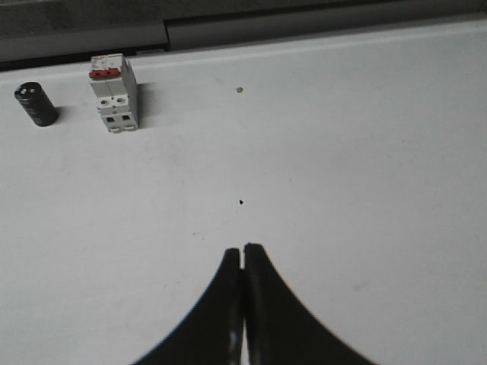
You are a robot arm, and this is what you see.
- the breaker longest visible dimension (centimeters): 9
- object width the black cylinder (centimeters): 3
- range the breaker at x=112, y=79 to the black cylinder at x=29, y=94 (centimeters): 10
